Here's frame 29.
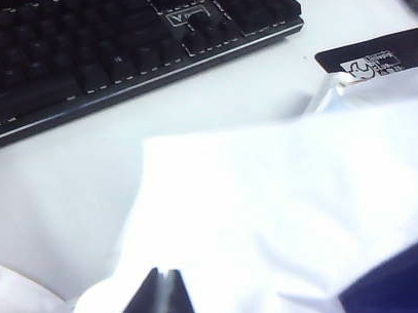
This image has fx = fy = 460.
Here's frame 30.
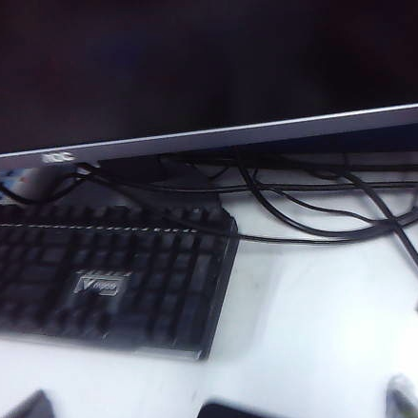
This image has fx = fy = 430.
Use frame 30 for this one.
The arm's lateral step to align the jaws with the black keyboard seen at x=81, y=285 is 16 cm to the left.
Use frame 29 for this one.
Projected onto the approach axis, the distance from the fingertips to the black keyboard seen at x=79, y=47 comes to 28 cm.
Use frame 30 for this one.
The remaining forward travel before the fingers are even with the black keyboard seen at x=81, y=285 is 24 cm.
